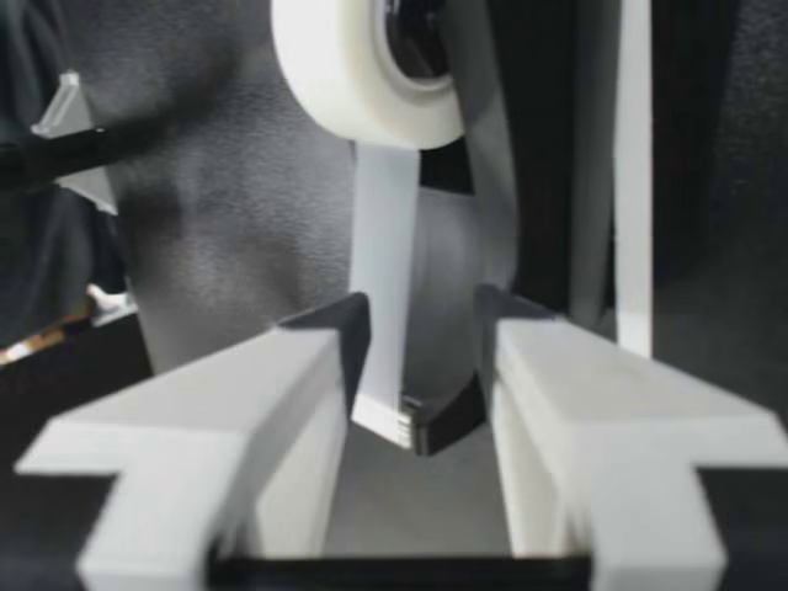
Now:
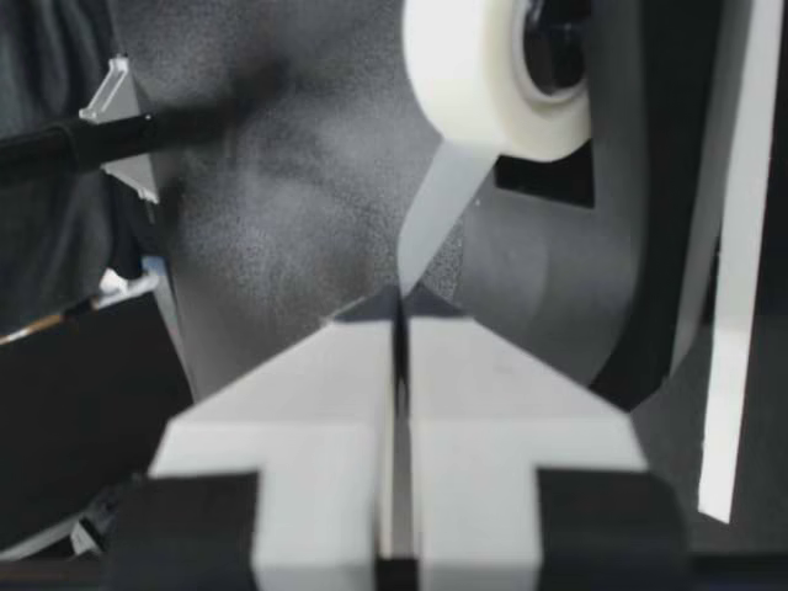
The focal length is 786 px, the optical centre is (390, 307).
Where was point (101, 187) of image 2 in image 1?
[79, 202]
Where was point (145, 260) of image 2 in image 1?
[125, 274]
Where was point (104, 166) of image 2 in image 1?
[58, 181]
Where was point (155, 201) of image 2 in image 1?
[114, 213]
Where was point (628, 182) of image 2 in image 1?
[501, 167]
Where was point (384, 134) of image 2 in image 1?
[311, 135]
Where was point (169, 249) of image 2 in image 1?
[127, 260]
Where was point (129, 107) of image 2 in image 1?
[82, 121]
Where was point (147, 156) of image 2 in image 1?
[102, 169]
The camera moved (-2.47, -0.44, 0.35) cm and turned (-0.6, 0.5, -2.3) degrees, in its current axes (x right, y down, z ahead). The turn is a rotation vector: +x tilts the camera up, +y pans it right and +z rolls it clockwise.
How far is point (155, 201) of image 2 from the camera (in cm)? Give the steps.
Same point in image 1: (114, 213)
Lens distortion: small
Corrected for the turn = (114, 213) rotated by (0.6, -0.5, 2.3) degrees = (110, 193)
Shift in x = 110 - 155 = -45 px
Pixels from centre = 110 - 390 = -280 px
Depth = (focal length * move right - pixels from centre * move ahead) / shift = (786 * (-2.47) - (-280) * 0.35) / (-45) = (-1941.42 - (-98)) / (-45) = -1843.42 / (-45) = 41.0 cm
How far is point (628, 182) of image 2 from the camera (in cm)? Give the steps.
Same point in image 1: (501, 167)
Lens distortion: small
Corrected for the turn = (501, 167) rotated by (0.6, -0.5, 2.3) degrees = (500, 163)
Shift in x = 500 - 628 = -128 px
Pixels from centre = 500 - 390 = 110 px
Depth = (focal length * move right - pixels from centre * move ahead) / shift = (786 * (-2.47) - 110 * 0.35) / (-128) = (-1941.42 - 38.5) / (-128) = -1979.92 / (-128) = 15.5 cm
